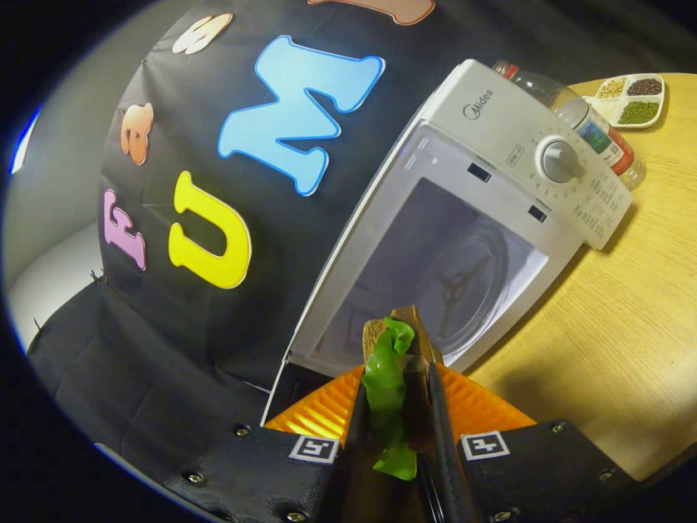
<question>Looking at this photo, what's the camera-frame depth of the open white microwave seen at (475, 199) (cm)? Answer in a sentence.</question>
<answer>The open white microwave seen at (475, 199) is at a depth of 19.2 cm.</answer>
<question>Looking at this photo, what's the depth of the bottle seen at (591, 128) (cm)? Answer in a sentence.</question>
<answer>The bottle seen at (591, 128) is at a depth of 14.0 cm.</answer>
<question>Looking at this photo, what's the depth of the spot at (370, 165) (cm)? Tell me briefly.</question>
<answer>The spot at (370, 165) is at a depth of 50.3 cm.</answer>
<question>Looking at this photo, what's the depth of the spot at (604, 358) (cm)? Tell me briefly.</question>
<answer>The spot at (604, 358) is at a depth of 14.1 cm.</answer>
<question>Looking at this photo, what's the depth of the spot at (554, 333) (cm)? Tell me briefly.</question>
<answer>The spot at (554, 333) is at a depth of 21.3 cm.</answer>
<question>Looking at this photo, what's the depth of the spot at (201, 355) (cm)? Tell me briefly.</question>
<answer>The spot at (201, 355) is at a depth of 89.6 cm.</answer>
